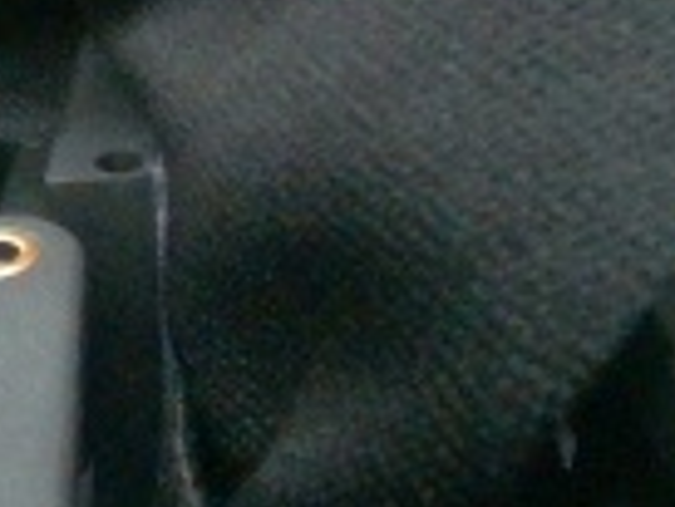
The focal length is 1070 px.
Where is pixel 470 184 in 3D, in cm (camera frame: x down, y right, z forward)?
(-0.5, 0.8, 7.0)

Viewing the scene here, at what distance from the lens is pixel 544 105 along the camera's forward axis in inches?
2.73

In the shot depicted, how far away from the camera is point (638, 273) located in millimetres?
68

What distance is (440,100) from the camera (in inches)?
2.77

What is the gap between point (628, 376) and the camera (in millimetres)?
73

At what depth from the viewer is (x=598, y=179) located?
0.226 ft

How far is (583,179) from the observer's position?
2.71 inches

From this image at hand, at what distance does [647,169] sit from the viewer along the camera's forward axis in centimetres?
6.9

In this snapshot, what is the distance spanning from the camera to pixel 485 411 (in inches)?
2.69

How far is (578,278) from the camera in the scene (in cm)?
6.8
